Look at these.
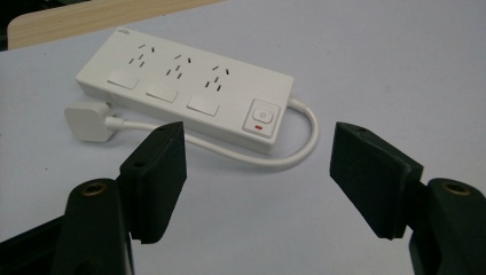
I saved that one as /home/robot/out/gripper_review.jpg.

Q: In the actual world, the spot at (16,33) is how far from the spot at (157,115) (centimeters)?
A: 26.8 centimeters
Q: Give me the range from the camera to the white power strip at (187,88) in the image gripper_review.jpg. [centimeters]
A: 25.2 centimeters
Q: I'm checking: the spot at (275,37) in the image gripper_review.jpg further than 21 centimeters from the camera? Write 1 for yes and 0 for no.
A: 1
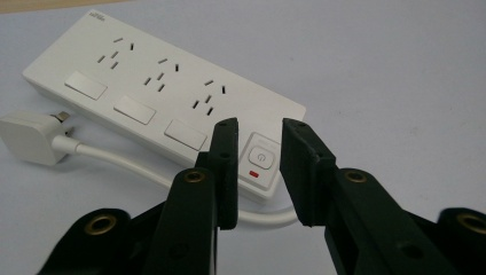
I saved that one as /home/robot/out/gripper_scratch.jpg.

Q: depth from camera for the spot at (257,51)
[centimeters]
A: 25.8 centimeters
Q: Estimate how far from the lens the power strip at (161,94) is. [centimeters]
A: 19.8 centimeters
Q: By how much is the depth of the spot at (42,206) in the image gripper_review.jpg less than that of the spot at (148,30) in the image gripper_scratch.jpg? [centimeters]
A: 3.4 centimeters
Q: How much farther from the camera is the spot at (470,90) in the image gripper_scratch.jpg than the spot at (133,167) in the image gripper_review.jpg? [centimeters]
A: 19.9 centimeters
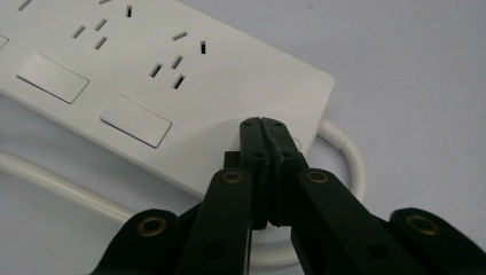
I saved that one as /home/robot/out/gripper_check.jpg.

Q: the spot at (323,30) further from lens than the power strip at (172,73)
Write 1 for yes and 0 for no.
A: 1
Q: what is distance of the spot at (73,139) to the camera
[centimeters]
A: 13.1 centimeters
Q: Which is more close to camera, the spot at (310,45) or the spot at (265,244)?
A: the spot at (265,244)
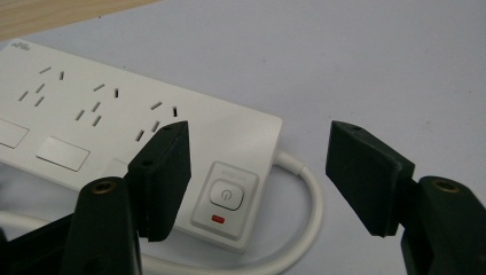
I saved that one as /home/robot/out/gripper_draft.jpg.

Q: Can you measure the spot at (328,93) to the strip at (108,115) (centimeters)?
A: 16.4 centimeters
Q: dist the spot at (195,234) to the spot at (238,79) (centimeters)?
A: 12.6 centimeters
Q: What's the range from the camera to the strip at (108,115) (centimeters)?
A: 16.2 centimeters
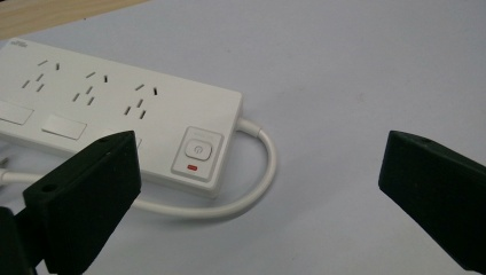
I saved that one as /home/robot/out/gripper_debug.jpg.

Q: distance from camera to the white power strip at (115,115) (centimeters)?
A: 19.1 centimeters
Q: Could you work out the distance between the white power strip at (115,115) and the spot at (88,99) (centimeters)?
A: 2.7 centimeters
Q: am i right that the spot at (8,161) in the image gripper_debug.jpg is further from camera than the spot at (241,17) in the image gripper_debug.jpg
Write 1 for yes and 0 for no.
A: 0
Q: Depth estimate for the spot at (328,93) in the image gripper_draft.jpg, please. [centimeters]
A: 20.2 centimeters
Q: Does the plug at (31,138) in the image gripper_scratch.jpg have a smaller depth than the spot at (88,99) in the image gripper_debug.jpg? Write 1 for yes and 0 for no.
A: 1
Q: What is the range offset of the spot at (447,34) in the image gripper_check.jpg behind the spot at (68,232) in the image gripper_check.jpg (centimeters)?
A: 6.3 centimeters
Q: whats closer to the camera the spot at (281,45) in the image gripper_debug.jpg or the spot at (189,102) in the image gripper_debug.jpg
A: the spot at (189,102) in the image gripper_debug.jpg
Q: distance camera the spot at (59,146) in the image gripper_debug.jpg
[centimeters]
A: 17.9 centimeters
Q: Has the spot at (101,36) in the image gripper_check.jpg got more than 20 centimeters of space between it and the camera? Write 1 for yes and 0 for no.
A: 0
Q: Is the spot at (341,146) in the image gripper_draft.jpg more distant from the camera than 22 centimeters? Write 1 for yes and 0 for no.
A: 0
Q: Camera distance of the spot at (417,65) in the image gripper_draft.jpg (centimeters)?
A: 21.7 centimeters
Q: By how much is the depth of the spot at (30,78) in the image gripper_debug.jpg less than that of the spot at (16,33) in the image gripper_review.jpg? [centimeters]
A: 13.7 centimeters
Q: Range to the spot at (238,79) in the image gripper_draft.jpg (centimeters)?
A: 20.6 centimeters
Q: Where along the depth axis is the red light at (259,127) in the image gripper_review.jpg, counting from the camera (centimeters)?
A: 23.2 centimeters
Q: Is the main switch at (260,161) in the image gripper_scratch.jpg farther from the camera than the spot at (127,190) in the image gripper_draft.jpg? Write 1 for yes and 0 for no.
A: 1
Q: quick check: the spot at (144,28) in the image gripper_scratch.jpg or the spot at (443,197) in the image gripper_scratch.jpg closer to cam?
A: the spot at (443,197) in the image gripper_scratch.jpg
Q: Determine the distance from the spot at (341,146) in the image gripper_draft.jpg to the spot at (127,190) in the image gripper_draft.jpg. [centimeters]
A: 7.7 centimeters
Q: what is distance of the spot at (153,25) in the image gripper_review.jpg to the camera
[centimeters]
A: 32.8 centimeters
